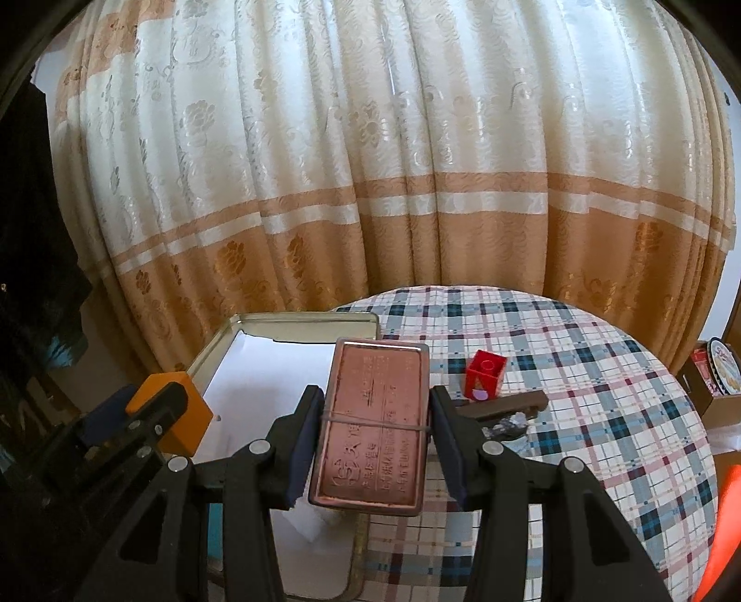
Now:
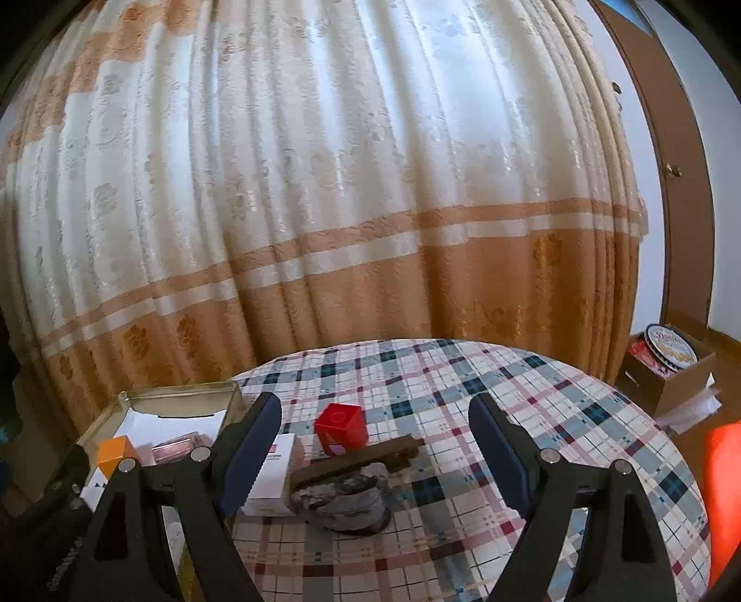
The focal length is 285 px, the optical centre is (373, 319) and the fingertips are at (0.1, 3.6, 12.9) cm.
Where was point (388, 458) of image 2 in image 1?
[525, 409]
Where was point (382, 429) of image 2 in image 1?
[511, 378]
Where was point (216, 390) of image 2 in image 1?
[348, 319]
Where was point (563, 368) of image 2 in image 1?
[652, 359]
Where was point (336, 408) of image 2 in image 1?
[485, 356]
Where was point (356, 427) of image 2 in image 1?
[501, 376]
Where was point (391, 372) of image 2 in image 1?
[514, 323]
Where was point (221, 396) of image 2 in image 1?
[355, 325]
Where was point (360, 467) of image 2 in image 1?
[505, 414]
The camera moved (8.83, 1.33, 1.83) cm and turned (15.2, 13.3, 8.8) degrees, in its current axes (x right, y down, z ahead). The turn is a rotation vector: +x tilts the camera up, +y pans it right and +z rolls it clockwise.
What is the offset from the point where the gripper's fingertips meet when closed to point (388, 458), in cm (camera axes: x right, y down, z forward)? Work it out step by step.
In image 1: (525, 409)
Lens distortion: too large to triangulate
Depth ~ 19.9 cm
Right of the camera ~ 1.1 cm
Down from the camera ~ 10.6 cm
From the fingertips = (right, down, depth) - fingertips = (1.1, 10.6, 19.9) - (0.1, 3.6, 12.9) = (1.0, 7.0, 7.0) cm
Would the fingertips close on that exact spot? no
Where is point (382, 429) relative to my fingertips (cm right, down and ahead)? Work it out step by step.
In image 1: (511, 378)
Lens distortion: too large to triangulate
Depth ~ 26.1 cm
Right of the camera ~ 0.8 cm
Down from the camera ~ 10.6 cm
From the fingertips = (right, down, depth) - fingertips = (0.8, 10.6, 26.1) - (0.1, 3.6, 12.9) = (0.7, 7.0, 13.2) cm
Would the fingertips close on that exact spot? no
